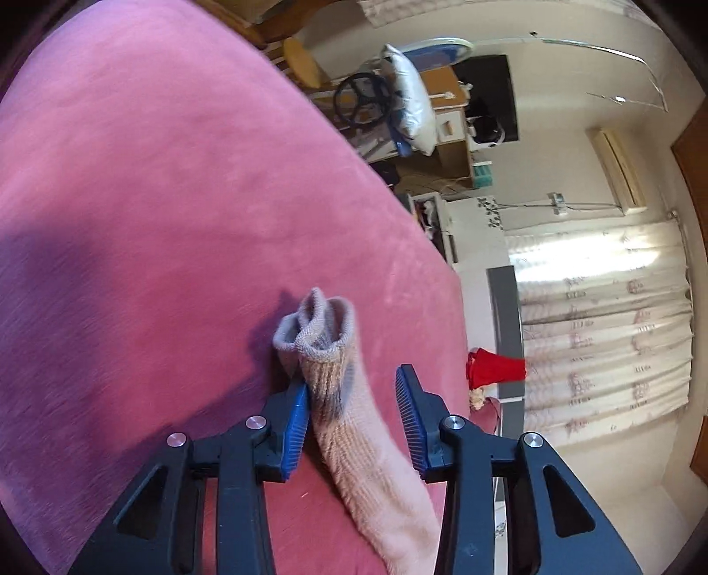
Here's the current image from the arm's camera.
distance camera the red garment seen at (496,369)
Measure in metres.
Depth: 1.524 m.

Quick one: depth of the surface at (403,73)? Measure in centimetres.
I'd estimate 53.1 cm.

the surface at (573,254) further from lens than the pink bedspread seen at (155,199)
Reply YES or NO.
YES

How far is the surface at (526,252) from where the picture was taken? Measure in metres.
About 1.548 m from the camera.

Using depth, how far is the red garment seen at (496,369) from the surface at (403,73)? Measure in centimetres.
They're about 163.7 cm apart.

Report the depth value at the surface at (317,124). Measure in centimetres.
Its depth is about 21.0 cm.

